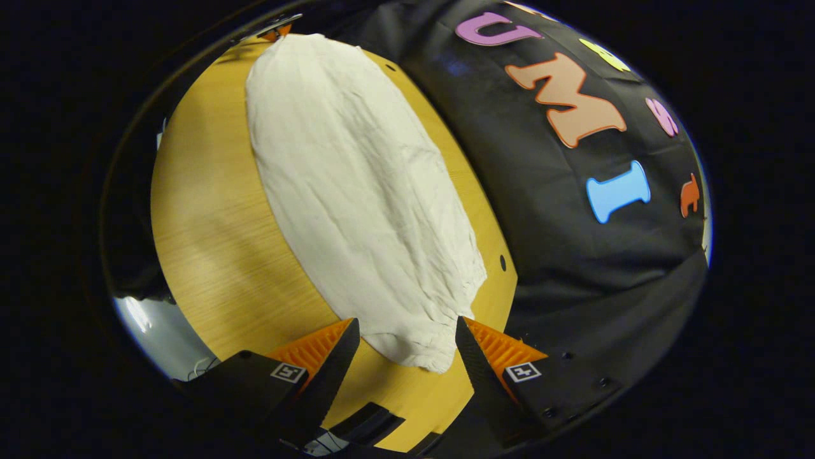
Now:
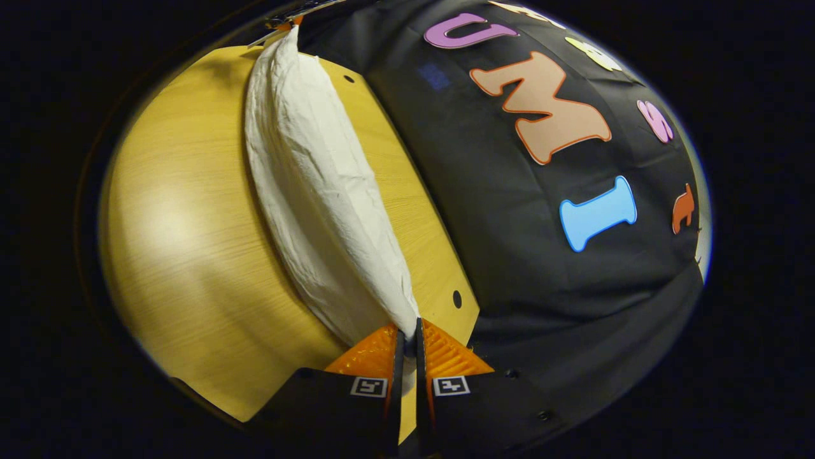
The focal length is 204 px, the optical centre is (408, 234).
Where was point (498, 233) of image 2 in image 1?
[536, 204]
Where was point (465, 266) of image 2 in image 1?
[507, 236]
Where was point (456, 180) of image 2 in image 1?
[499, 159]
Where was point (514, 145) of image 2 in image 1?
[546, 130]
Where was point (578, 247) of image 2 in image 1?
[602, 219]
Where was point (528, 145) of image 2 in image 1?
[558, 131]
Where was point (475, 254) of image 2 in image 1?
[516, 224]
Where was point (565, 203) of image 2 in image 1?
[591, 180]
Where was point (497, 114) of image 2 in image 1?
[531, 104]
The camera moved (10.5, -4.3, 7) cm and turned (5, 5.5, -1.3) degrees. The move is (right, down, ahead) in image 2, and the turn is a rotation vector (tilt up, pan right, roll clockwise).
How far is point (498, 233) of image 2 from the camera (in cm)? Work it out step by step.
Same point in image 1: (536, 204)
Lens distortion: too large to triangulate
Estimated depth ≈ 52.7 cm
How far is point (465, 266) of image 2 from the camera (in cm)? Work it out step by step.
Same point in image 1: (507, 236)
Lens distortion: too large to triangulate
Estimated depth ≈ 62.3 cm
